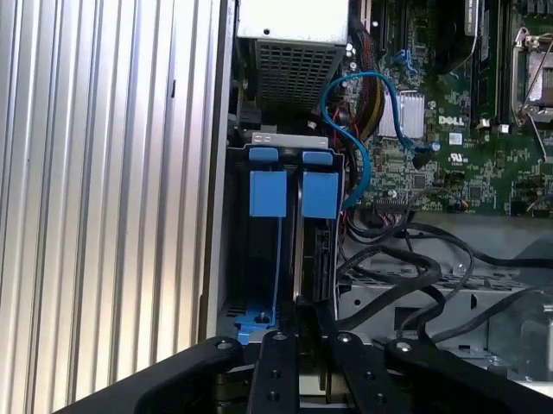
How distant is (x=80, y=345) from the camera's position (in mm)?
329

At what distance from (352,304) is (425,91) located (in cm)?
22.9

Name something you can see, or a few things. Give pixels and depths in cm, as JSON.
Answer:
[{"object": "tabletop", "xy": [104, 173], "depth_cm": 33.9}, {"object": "disk", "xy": [317, 259], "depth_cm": 20.0}]

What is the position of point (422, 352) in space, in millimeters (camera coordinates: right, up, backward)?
(42, -41, -98)

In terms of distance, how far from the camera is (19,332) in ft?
1.069

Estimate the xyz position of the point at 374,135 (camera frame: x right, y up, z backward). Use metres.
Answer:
(0.097, 0.075, -0.337)

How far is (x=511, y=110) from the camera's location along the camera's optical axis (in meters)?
0.346

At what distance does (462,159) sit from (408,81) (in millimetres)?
96

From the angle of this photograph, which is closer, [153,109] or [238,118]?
[238,118]

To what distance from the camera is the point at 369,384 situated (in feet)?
0.263

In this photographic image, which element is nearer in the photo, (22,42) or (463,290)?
(463,290)

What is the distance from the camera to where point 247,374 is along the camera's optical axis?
99 millimetres

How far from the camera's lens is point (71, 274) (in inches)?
13.05

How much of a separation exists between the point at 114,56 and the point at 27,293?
0.250 m

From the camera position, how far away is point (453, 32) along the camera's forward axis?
0.951 ft

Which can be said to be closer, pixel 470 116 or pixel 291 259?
pixel 291 259

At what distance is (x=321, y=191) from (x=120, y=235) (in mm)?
232

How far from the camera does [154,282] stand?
1.106 ft
